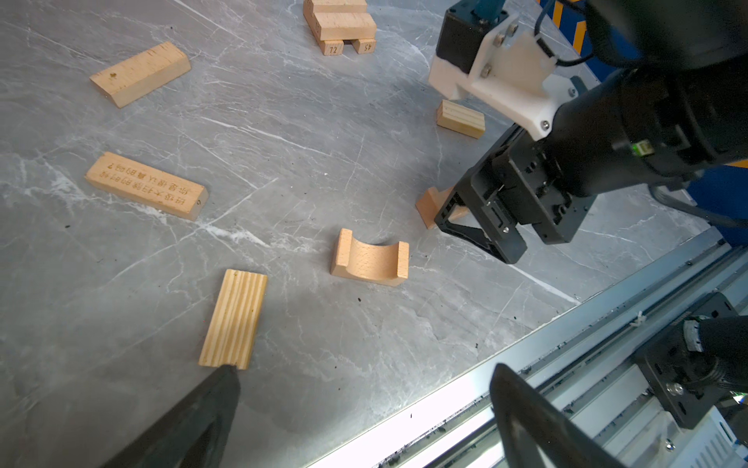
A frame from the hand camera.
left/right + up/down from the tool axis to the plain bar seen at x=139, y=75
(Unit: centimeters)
left 19.6 centimetres, up 9.7 centimetres

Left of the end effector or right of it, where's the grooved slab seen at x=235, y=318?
left

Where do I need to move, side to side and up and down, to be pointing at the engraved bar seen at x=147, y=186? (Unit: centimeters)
left 16.2 centimetres, up 2.5 centimetres

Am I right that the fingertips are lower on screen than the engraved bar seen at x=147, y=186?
yes

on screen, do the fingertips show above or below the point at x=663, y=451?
above

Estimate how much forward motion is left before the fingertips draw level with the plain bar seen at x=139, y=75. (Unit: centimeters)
20.6 centimetres

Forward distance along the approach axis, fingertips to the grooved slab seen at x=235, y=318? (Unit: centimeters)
7.6 centimetres

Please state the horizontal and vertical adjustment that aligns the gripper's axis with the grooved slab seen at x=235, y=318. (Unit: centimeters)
left 8.8 centimetres, down 4.5 centimetres

